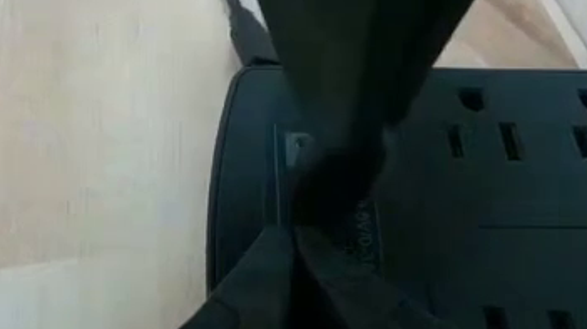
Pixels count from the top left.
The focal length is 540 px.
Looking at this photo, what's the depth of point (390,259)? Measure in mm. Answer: 111 mm.
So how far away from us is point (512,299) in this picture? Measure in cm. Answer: 11.0 cm.
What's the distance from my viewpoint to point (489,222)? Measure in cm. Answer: 11.8 cm.
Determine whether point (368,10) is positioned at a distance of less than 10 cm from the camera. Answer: Yes.
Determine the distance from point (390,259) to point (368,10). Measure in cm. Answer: 5.6 cm.
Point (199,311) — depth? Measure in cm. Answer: 7.0 cm.
